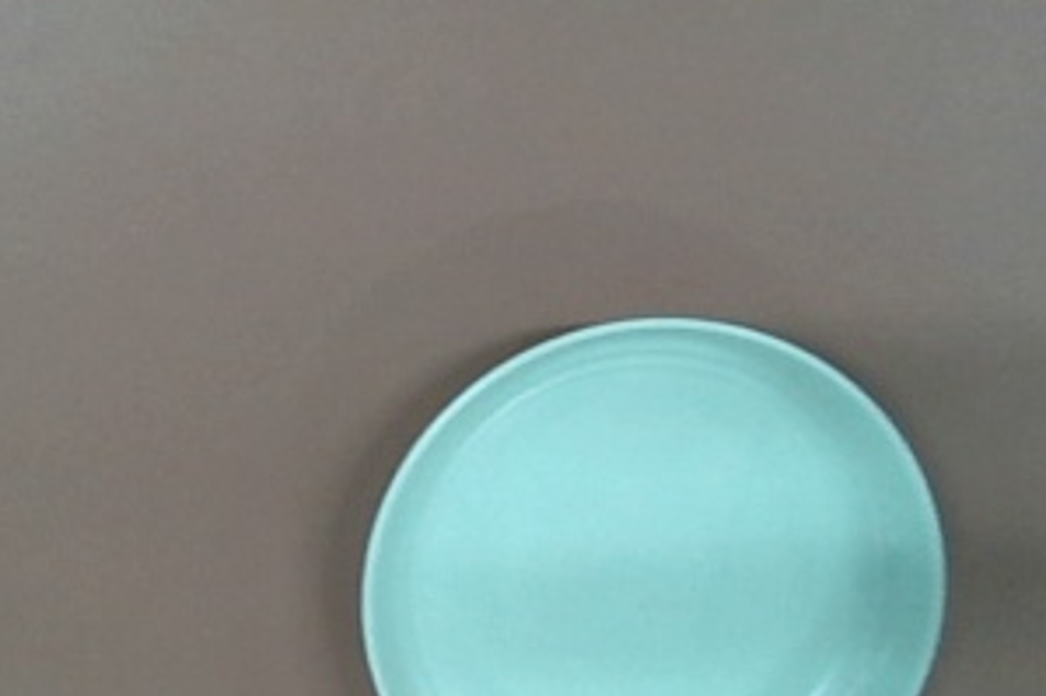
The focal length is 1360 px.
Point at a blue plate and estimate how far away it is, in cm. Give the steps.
Position in the image: (655, 585)
Opposite edges: (365, 591), (942, 591)
Size in pixels = 942 - 365 = 577 px
Real size: about 19.8 cm
Depth = focal length * real size / size in pixels = 1360 * 19.8 / 577 = 46.7 cm
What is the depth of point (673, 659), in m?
0.487
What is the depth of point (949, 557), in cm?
48.2
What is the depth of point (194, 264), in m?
0.464
